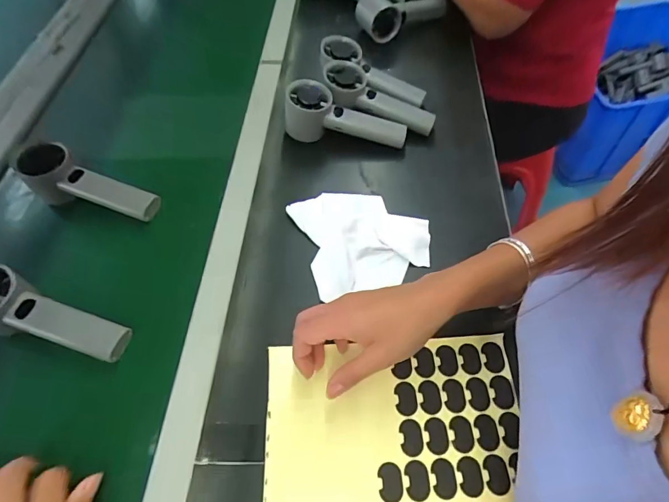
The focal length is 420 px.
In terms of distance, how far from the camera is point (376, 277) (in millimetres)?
457

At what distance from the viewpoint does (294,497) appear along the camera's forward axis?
0.330m

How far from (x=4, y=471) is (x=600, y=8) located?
1004 mm

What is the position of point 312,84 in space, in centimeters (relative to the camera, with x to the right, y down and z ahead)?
(-2.7, -20.9, 52.9)

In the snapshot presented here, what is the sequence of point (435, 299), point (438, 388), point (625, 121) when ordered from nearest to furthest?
1. point (435, 299)
2. point (438, 388)
3. point (625, 121)

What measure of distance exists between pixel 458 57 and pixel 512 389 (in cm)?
65.2

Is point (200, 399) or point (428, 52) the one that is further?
point (428, 52)

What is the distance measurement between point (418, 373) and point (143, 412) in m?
0.293

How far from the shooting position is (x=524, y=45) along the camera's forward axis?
0.699 meters

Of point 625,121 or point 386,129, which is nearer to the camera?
point 386,129

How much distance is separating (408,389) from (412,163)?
307 mm

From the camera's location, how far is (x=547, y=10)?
667 mm

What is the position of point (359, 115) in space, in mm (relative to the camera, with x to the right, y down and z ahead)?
(33, -176, 540)

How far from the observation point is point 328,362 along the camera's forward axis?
0.387 m

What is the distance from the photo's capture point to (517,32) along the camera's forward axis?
0.665 metres

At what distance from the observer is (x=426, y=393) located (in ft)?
1.232

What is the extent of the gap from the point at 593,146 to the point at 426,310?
1333 millimetres

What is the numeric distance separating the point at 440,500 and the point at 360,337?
0.145 m

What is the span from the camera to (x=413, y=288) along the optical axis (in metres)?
0.342

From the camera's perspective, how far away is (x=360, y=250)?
0.460m

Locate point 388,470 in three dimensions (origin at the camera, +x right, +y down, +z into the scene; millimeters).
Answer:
(45, 181, 342)

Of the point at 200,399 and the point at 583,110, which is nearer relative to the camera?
the point at 200,399

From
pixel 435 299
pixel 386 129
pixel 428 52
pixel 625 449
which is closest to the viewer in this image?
pixel 625 449
